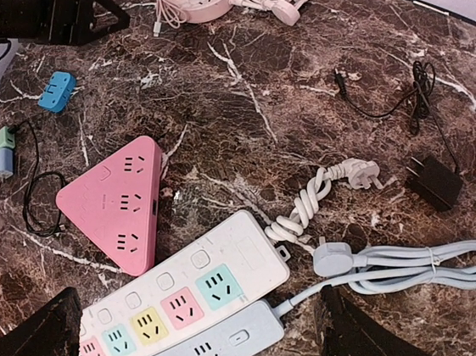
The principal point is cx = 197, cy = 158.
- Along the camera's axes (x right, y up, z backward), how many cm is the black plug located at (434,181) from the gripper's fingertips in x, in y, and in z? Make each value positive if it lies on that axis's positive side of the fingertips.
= (22.8, 3.0, -12.1)
